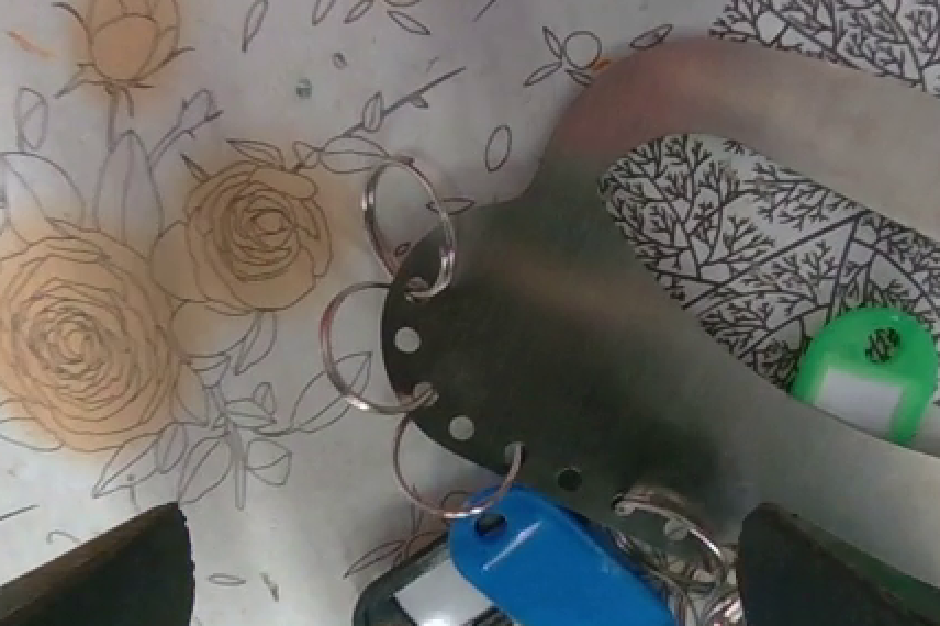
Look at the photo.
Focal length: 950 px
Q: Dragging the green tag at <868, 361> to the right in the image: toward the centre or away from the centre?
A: Away from the centre
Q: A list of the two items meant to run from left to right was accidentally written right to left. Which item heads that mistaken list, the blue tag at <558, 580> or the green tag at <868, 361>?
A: The green tag
